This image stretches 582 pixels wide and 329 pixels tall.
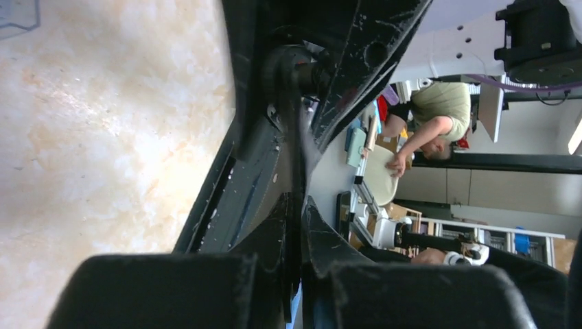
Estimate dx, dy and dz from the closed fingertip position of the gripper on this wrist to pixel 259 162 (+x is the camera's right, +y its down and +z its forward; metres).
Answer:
(-0.062, -0.022, 0.350)

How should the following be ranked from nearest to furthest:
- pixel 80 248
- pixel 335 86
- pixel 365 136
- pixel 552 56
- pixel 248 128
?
pixel 335 86 → pixel 248 128 → pixel 80 248 → pixel 552 56 → pixel 365 136

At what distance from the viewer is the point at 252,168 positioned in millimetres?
486

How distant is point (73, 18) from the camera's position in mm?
256

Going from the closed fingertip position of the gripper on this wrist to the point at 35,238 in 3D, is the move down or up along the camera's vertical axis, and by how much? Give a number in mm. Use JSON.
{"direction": "down", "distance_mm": 42}

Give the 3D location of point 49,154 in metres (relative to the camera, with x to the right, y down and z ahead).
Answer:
(-0.207, -0.008, 0.246)

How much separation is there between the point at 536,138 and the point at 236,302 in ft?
16.32

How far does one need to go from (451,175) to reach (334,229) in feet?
13.17

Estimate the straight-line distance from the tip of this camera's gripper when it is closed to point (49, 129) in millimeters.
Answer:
232

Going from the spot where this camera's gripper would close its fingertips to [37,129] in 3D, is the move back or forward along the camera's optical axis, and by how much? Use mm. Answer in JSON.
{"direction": "forward", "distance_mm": 89}

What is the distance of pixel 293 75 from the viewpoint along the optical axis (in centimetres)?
13.3

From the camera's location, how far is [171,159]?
1.157 feet

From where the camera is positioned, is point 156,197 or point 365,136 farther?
point 365,136

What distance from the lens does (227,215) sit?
0.44 metres

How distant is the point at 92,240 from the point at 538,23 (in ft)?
1.68

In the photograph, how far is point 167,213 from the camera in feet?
1.15

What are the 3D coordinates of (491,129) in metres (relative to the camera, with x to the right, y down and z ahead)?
(0.668, -0.119, 1.006)

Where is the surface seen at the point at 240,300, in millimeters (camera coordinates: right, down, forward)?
(-6, 15, 32)

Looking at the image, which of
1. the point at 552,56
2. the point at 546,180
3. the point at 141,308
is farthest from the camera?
the point at 546,180

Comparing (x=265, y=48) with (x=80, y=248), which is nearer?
(x=265, y=48)

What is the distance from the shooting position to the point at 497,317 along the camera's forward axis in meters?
0.03

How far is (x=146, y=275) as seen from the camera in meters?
0.03

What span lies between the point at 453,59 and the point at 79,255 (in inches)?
18.50

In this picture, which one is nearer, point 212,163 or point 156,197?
point 156,197

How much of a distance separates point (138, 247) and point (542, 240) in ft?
13.26

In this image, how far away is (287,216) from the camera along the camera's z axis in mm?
110
